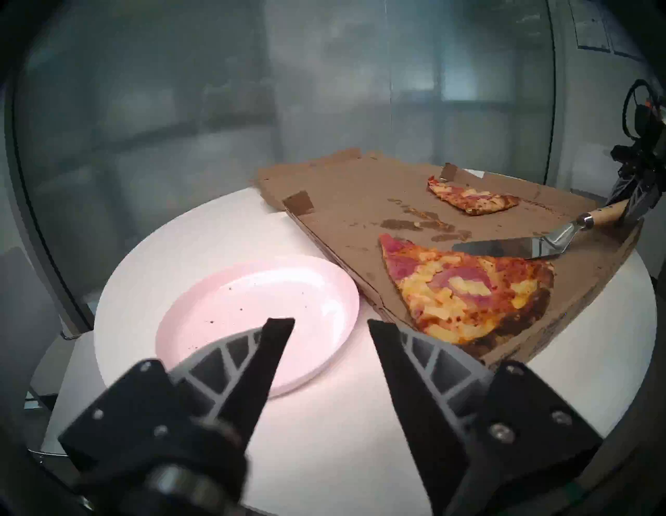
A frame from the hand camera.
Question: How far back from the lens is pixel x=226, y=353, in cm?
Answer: 8.5 cm, roughly.

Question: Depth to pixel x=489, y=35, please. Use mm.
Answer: I'd estimate 935 mm.

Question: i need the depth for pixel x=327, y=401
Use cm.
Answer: Roughly 16.3 cm from the viewpoint.

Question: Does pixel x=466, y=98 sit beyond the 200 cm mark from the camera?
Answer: No

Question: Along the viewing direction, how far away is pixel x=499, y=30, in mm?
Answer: That's 937 mm.

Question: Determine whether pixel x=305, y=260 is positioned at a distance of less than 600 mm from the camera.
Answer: Yes

